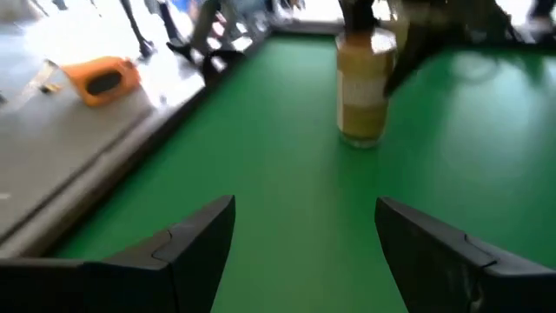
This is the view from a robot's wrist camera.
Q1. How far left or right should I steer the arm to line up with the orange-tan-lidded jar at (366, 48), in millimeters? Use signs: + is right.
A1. 72

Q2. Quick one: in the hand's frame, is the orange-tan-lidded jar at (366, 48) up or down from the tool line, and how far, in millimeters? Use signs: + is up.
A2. 64

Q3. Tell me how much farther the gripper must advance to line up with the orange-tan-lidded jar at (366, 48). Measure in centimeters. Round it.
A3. 20

